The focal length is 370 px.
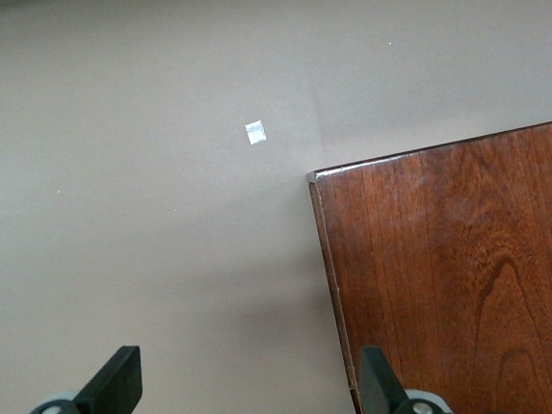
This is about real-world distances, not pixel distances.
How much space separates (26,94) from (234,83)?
0.312 m

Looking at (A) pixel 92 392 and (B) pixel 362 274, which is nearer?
(A) pixel 92 392

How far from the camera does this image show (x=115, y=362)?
5.25 inches

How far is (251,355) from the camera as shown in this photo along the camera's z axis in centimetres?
56.7

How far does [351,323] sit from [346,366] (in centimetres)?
24.0

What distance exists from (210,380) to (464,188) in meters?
0.459

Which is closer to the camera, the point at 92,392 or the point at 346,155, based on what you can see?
the point at 92,392

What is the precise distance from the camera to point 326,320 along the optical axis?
1.840 ft

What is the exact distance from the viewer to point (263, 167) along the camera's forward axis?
54.9 cm

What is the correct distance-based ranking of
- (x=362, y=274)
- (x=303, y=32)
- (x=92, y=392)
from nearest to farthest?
(x=92, y=392) < (x=362, y=274) < (x=303, y=32)

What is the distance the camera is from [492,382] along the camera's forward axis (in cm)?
34.8

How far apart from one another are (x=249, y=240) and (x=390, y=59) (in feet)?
1.085

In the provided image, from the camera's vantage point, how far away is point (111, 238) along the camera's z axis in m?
0.562

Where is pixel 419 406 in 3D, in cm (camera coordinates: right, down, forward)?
(4.0, 5.6, 10.2)

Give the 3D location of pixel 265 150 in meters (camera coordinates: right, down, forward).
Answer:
(-0.016, -0.082, 0.548)

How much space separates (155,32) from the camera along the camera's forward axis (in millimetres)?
542

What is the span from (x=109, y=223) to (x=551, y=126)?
556 millimetres

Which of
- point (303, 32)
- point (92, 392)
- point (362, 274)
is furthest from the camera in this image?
point (303, 32)

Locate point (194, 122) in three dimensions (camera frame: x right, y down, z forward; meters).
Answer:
(-0.120, -0.123, 0.548)

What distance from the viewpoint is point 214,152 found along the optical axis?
1.804 ft

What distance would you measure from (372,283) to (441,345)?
0.089 m

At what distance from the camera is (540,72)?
52.9 centimetres
